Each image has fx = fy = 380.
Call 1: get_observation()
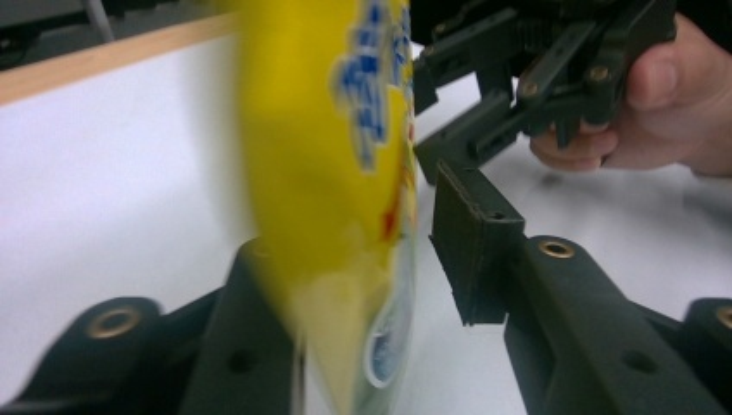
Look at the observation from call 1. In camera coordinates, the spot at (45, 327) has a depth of 0.157 meters.
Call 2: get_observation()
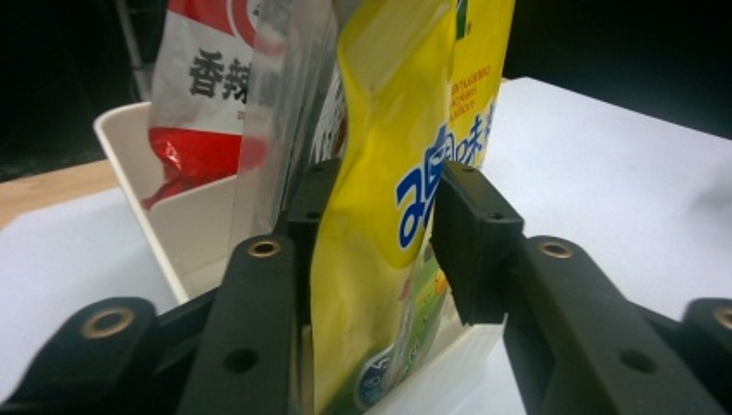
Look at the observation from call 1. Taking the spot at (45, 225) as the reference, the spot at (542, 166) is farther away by 0.094 meters.
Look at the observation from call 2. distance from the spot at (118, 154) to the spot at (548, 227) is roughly 0.316 meters
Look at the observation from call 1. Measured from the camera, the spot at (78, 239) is 0.191 meters away.
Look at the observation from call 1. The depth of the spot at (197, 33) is 0.428 meters.
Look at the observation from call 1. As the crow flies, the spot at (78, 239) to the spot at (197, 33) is 0.324 meters.
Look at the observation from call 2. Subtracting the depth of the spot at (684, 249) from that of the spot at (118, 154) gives -0.083 meters.
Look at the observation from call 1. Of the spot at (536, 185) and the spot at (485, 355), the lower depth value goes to the spot at (485, 355).
